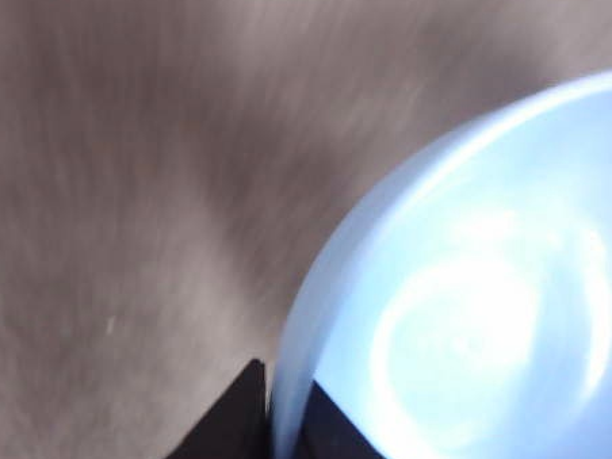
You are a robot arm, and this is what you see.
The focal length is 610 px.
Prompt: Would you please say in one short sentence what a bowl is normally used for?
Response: It is normally used for holding or serving food.

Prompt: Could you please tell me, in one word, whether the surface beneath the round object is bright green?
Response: Brownish

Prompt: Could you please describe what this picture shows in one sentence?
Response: A blurry close-up shows a shiny, light blue, round bowl-like object on a brownish surface, with dark gripper parts at the bottom edge.

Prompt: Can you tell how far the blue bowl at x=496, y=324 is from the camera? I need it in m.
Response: Approx. 0.158 m

